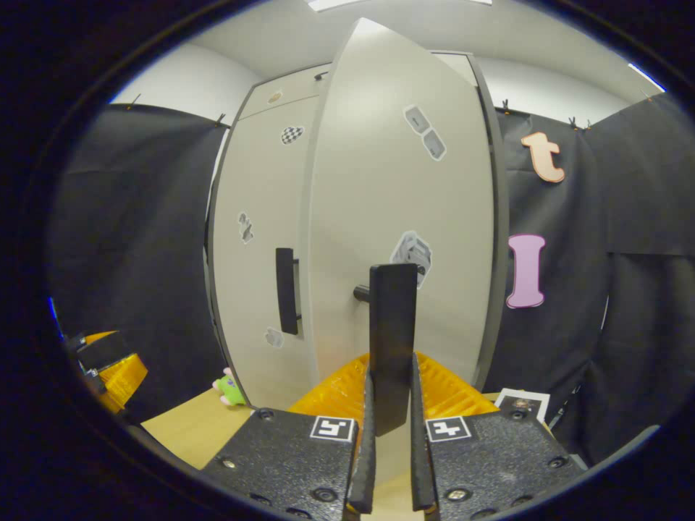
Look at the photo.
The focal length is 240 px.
**How far off is pixel (531, 299) from the white card @ (523, 401)? Give it in inches. Leave out the unit.**
19

**Let me know the depth of the white card @ (523, 401). Give it in inches. Leave out the unit.**
16

**In this picture, how far from the camera is pixel (531, 299)? Give it in inches. Leave out the unit.**
28

**please estimate depth for pixel (202, 320)
Give it in inches. Leave out the unit.**
30

**What distance is pixel (561, 256) from the camera at? Give it in inches. Leave out the unit.**
25

**Guess how far pixel (211, 351) is from the lens. Give it in inches. Leave out the unit.**
29

**Checking: how far is pixel (529, 178) from my camera right now? Give it in inches. Leave out the unit.**
28

